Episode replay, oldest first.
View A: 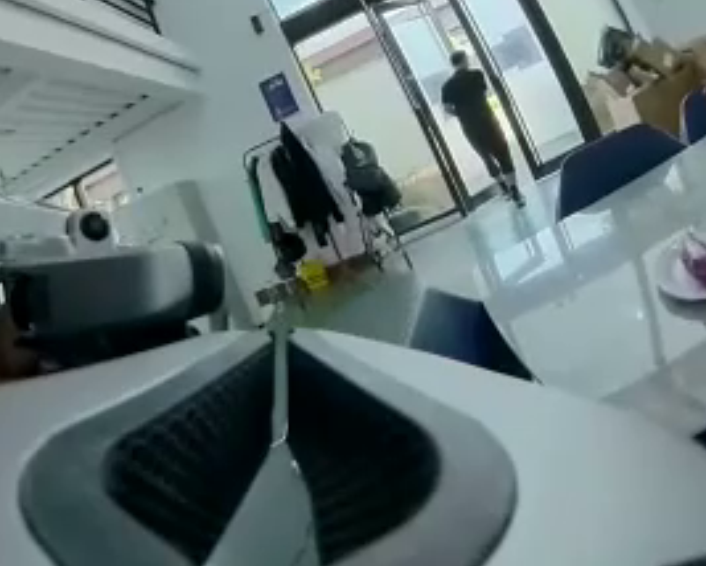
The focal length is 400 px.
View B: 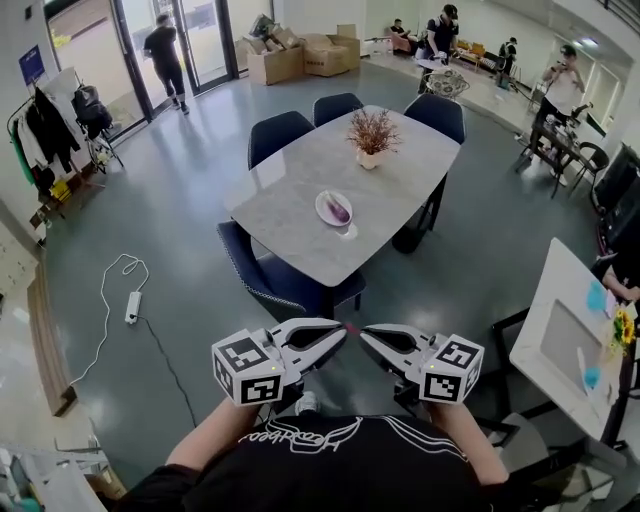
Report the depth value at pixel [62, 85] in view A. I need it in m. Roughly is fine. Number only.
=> 2.4
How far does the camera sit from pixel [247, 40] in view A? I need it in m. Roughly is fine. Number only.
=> 3.4
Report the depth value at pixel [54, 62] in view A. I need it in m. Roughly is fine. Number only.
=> 1.7
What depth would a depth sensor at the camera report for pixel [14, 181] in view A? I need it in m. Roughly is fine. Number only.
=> 3.9
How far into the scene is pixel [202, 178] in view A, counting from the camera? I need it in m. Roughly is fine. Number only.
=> 3.9
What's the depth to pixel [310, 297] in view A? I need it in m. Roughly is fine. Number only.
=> 3.9
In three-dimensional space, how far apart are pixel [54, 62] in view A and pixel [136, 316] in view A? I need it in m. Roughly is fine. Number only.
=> 2.7
